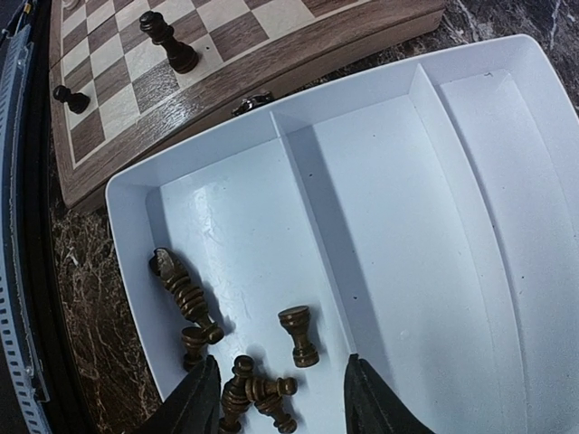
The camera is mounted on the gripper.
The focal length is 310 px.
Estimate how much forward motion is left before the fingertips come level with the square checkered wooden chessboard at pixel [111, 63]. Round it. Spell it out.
fifteen centimetres
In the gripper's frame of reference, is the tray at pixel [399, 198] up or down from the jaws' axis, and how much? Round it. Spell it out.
up by three centimetres
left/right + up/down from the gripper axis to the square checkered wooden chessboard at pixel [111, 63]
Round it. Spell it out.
left by thirteen centimetres and up by eleven centimetres
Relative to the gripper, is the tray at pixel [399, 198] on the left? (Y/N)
N
